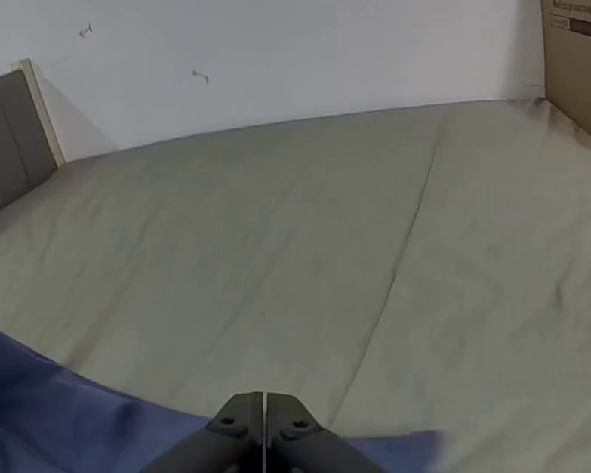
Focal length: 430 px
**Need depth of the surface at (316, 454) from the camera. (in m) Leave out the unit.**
0.081

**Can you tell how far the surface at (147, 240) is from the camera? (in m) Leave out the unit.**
0.647

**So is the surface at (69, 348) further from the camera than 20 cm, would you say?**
yes

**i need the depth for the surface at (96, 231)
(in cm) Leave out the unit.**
72.1

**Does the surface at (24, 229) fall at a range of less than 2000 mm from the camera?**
yes

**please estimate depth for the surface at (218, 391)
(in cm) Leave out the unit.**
36.0

